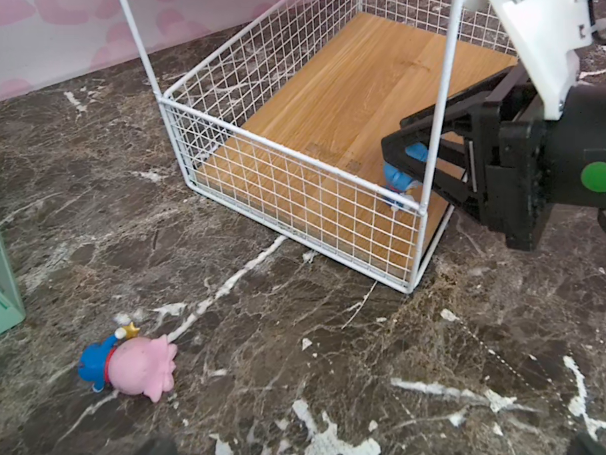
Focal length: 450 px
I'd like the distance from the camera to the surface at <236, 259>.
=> 33.4 cm
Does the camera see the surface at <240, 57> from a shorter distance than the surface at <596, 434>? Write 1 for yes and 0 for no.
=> 0
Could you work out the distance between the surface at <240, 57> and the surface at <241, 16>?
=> 11.1 cm
